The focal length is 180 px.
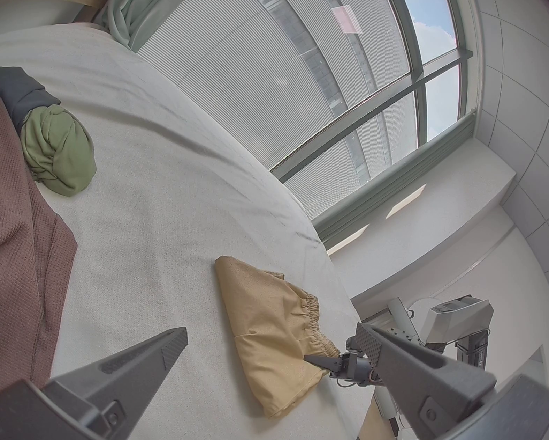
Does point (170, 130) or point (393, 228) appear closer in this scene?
point (170, 130)

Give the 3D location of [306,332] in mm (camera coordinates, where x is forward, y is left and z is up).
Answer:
(321, -66, -225)

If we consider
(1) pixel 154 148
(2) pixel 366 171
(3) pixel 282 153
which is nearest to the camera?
(1) pixel 154 148

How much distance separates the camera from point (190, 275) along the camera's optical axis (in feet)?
0.755

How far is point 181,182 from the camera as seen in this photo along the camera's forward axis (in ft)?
1.095

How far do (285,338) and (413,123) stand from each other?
87.61 inches

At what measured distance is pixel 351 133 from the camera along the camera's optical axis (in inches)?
54.50

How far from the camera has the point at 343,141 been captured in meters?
1.427

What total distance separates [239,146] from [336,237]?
1.583 meters

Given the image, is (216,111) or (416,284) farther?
(416,284)

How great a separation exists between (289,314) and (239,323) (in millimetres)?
137

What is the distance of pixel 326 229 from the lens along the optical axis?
2.034 meters

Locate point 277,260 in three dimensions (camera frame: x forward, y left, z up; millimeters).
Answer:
(497, -10, -112)

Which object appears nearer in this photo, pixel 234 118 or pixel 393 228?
pixel 234 118

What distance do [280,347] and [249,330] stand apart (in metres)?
0.061

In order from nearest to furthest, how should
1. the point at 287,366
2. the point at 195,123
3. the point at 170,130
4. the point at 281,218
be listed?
the point at 287,366 → the point at 170,130 → the point at 195,123 → the point at 281,218

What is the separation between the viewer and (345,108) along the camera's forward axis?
4.271 feet

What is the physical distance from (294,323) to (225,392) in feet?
0.607

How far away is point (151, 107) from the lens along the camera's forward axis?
39.6 centimetres

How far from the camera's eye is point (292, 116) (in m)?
1.247

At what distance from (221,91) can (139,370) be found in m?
1.289

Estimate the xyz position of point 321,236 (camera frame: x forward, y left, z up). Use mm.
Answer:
(2073, -550, -183)

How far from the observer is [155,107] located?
418mm
